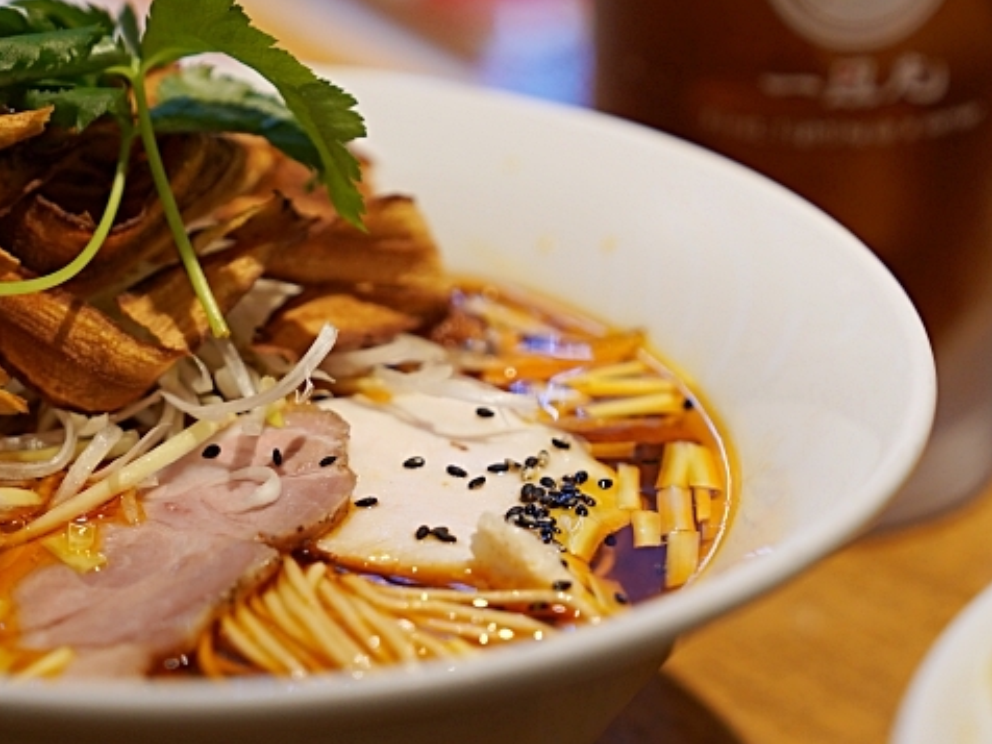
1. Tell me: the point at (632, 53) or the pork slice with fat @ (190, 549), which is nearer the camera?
The pork slice with fat @ (190, 549).
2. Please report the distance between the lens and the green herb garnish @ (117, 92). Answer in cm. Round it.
Around 43 cm.
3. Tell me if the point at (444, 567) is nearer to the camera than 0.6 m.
Yes.
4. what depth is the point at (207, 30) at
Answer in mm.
Around 425 mm.
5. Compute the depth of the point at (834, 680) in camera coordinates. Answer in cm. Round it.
Around 48 cm.
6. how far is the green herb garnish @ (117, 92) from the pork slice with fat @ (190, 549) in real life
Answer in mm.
Around 70 mm.
